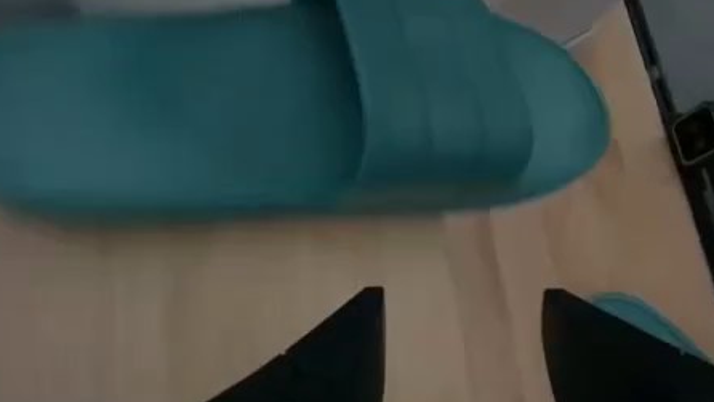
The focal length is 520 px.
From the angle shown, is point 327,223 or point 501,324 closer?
point 327,223

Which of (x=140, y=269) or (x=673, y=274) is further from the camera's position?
(x=673, y=274)

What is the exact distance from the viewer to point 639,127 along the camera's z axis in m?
0.465

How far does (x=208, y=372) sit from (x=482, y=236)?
10.02 inches

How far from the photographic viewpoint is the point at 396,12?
0.204 metres

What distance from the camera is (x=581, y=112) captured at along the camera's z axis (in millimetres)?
240

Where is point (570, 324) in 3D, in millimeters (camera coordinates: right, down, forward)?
(36, 21, 83)

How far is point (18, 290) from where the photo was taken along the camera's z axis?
20.5cm

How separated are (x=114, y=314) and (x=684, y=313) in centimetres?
41.9

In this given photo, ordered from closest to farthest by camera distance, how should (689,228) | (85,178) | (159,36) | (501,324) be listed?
(85,178)
(159,36)
(501,324)
(689,228)

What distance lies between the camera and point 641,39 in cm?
50.7

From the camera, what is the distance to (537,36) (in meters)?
0.253

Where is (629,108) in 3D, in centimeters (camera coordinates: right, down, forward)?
(26.1, -8.9, 47.2)

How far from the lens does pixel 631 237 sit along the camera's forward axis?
421mm

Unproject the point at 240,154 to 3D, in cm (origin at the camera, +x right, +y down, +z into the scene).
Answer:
(-4.4, -1.8, 20.7)

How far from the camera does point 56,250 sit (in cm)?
21.2

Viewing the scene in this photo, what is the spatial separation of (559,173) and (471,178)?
0.177 feet

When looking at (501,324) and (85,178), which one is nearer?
(85,178)

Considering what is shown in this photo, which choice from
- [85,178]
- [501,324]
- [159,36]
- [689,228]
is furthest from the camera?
[689,228]

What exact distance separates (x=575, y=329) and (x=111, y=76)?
0.197 metres

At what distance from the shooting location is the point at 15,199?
188mm

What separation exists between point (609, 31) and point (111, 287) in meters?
0.501
